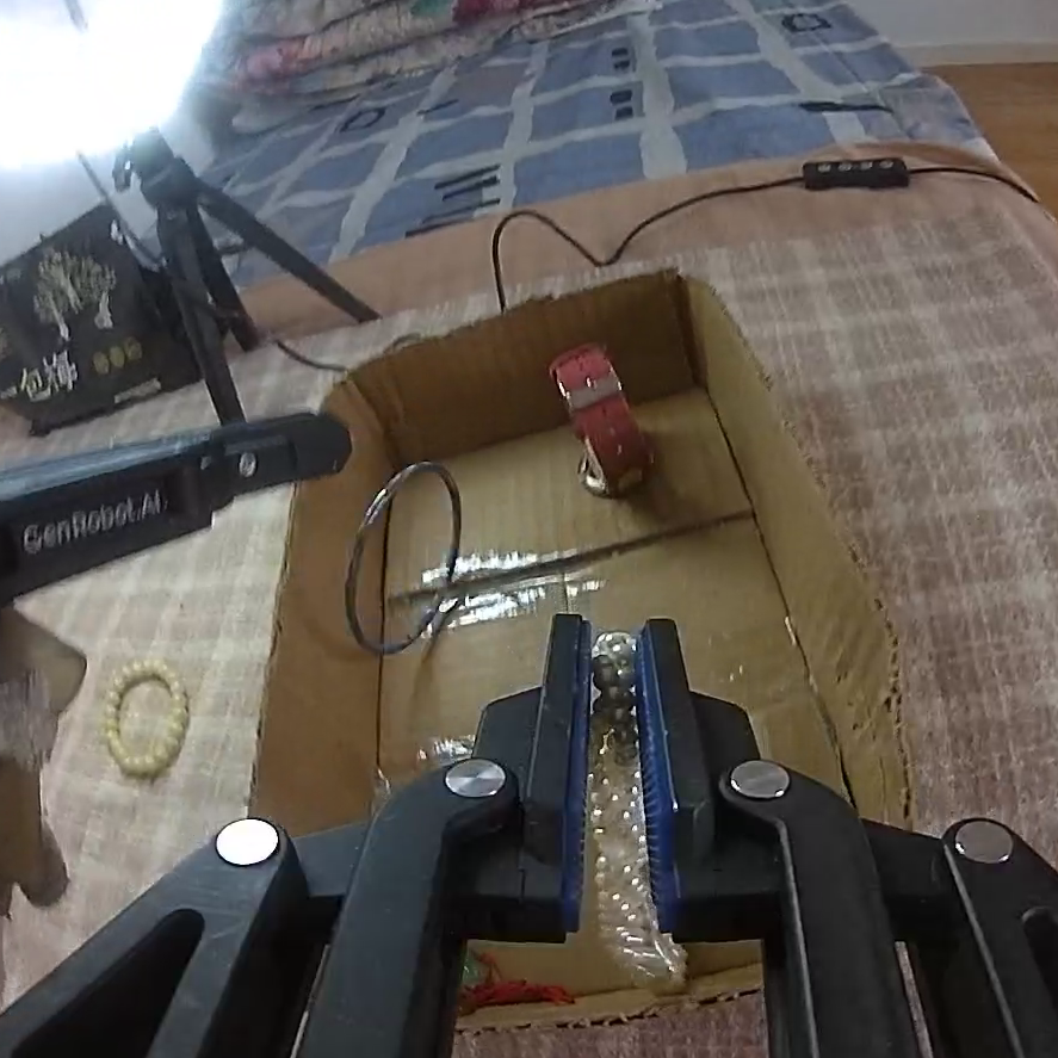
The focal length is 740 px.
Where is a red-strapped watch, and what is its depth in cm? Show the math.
Position in the image: (616, 461)
Edges: (565, 353), (630, 487)
Size in pixels = sqrt((630 - 565)^2 + (487 - 353)^2) = 149 px
Real size ≈ 5.5 cm
Distance = focal length * real size / size in pixels = 740 * 5.5 / 149 = 27.3 cm
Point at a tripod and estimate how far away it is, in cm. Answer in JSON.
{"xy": [152, 165], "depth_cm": 33.1}
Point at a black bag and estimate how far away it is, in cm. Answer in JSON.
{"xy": [72, 332], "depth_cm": 44.2}
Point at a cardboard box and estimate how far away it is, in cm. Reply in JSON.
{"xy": [728, 542], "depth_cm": 27.0}
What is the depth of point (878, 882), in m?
0.058
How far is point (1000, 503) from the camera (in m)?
0.246
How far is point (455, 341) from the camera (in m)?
0.312
